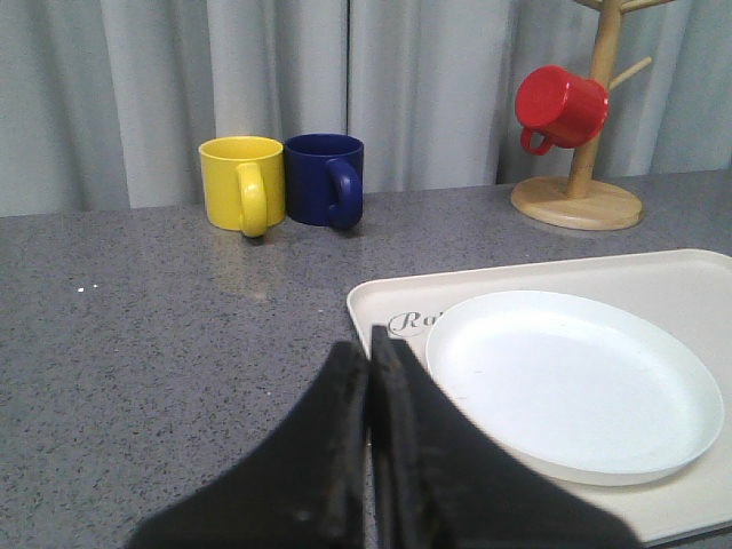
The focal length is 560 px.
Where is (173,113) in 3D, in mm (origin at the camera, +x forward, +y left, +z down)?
(636, 219, -153)

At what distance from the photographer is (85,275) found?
0.515m

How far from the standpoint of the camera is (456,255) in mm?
561

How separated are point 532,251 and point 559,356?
0.181m

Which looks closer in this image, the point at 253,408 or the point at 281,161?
the point at 253,408

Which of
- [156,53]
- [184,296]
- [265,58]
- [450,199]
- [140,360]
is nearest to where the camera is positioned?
[140,360]

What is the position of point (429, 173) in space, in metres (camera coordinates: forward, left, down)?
(0.730, -0.081, -0.099)

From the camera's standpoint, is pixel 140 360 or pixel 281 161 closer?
pixel 140 360

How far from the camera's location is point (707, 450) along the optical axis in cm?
33.5

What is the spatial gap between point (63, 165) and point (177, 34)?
0.639ft

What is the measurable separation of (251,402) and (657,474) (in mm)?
241

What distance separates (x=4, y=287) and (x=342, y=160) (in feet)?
1.079

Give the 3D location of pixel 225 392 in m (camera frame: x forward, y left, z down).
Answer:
(0.373, 0.094, 0.095)

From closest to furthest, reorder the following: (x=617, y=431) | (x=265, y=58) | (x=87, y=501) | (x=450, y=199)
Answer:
(x=87, y=501), (x=617, y=431), (x=265, y=58), (x=450, y=199)

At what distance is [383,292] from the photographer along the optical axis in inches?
19.22

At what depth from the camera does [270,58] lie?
25.47 inches

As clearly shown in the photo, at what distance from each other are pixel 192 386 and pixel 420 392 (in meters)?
0.320

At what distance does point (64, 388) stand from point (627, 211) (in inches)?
22.97

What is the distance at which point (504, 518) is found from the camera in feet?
0.196

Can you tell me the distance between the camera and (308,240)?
0.587 meters

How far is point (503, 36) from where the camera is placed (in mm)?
658

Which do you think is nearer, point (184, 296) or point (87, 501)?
point (87, 501)

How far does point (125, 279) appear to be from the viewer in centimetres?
50.7
